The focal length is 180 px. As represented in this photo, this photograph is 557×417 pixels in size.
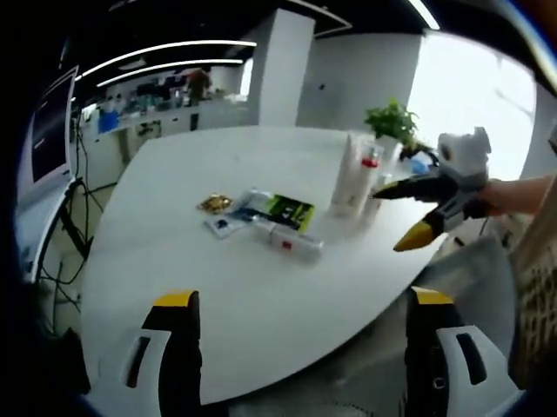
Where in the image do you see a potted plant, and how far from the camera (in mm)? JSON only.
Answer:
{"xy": [392, 122], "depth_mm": 869}

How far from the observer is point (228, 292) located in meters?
0.220

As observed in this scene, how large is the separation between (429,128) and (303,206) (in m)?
2.332

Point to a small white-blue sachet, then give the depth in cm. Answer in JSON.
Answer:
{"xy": [224, 227], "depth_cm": 31.7}

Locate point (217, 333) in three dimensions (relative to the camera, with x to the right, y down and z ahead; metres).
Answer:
(-0.094, 0.142, 0.170)

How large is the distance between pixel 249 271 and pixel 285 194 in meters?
0.234

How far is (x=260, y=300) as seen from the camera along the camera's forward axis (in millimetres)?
221

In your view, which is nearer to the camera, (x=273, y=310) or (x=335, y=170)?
(x=273, y=310)

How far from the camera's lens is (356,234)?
14.18 inches

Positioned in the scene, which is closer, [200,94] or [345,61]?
[345,61]

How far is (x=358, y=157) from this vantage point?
1.096 ft

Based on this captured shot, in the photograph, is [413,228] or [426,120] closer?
[413,228]

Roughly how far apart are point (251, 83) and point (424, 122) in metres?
2.597

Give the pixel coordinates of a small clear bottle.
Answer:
(291,241)

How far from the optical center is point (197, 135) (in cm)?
81.5

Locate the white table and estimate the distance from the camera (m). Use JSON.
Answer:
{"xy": [174, 261], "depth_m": 0.237}

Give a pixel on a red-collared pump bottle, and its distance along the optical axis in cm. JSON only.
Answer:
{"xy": [369, 173], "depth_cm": 35.7}

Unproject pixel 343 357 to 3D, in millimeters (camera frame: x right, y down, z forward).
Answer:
(56, 173, 167)

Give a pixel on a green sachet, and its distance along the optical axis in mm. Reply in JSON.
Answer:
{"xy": [283, 211], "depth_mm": 378}

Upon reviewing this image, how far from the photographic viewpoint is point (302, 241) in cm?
28.5

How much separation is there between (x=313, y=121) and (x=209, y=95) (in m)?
2.372

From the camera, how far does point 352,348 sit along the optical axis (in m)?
0.177

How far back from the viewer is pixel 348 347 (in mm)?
178
